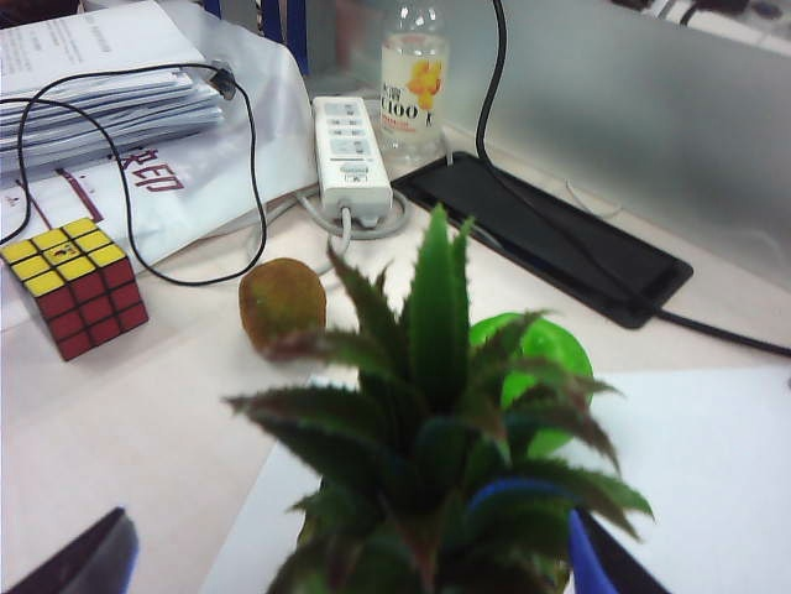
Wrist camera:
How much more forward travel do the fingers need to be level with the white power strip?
Close to 0.387 meters.
